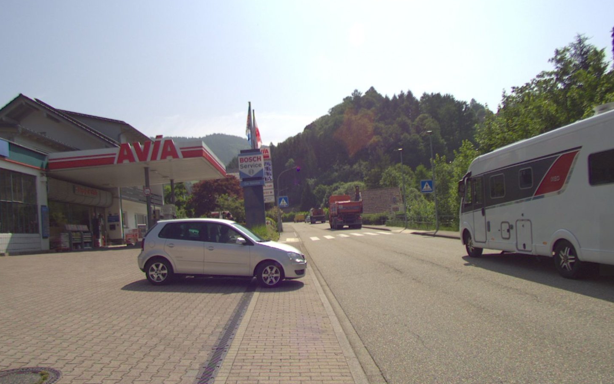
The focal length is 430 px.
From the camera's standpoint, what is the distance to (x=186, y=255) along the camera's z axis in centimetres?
909

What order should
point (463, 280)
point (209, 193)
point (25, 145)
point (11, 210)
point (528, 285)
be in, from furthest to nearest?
point (209, 193)
point (25, 145)
point (11, 210)
point (463, 280)
point (528, 285)

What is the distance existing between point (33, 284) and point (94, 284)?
1306 millimetres

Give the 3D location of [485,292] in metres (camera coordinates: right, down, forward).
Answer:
(2.99, 1.65, 7.27)

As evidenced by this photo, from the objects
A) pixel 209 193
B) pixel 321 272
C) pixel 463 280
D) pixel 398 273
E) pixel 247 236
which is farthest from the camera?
pixel 209 193

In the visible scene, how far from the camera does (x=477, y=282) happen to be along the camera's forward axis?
825 centimetres

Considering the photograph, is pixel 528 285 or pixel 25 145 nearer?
pixel 528 285

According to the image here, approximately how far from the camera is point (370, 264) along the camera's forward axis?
1266 cm

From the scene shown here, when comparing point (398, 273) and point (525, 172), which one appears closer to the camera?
point (525, 172)

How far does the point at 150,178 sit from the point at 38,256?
10168 millimetres

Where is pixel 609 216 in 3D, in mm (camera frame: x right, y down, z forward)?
(4764, 395, 7005)

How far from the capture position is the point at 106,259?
556 inches

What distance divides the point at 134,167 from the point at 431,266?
16474 mm

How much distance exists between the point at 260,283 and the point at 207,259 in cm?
125

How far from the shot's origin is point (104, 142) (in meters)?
27.0

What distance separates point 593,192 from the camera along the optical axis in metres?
7.36

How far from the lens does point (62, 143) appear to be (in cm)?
2865

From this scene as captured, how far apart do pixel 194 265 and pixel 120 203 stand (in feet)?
72.7

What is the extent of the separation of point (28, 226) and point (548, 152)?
20.5m

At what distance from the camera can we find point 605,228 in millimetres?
7084

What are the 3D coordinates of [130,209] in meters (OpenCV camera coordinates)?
(-14.34, 1.39, 33.63)

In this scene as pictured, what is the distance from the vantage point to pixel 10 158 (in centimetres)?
1788

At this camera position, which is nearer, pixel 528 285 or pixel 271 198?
pixel 528 285
